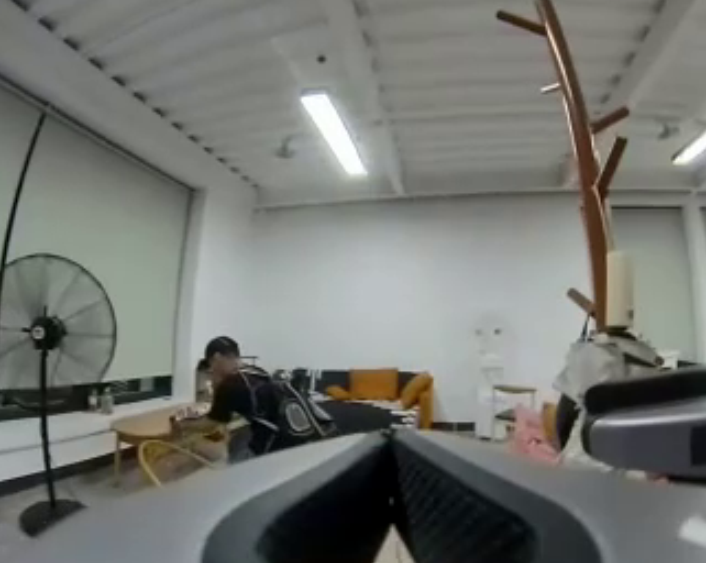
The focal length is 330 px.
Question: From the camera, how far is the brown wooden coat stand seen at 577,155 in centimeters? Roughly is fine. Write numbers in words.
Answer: forty-one centimetres

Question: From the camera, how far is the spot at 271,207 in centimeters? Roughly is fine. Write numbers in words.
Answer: four hundred twenty centimetres

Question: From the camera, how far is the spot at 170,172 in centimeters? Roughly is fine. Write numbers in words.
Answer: two hundred ninety-six centimetres

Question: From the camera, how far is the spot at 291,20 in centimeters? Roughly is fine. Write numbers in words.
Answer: one hundred sixty-four centimetres

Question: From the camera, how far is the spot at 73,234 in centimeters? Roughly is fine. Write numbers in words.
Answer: two hundred thirteen centimetres

